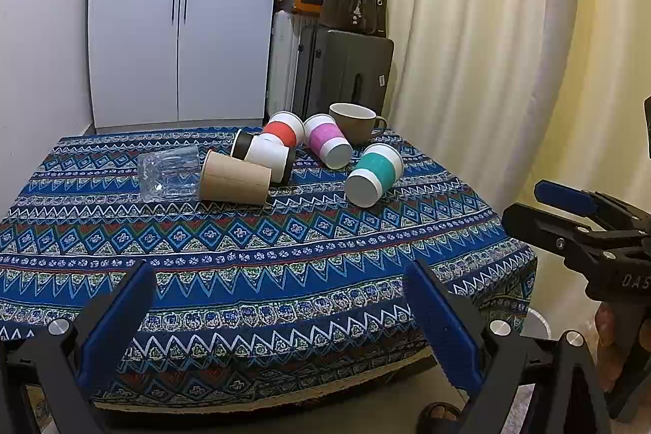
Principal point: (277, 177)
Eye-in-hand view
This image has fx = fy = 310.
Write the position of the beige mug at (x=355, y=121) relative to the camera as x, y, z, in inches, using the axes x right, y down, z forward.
[5.8, -4.3, 23.0]
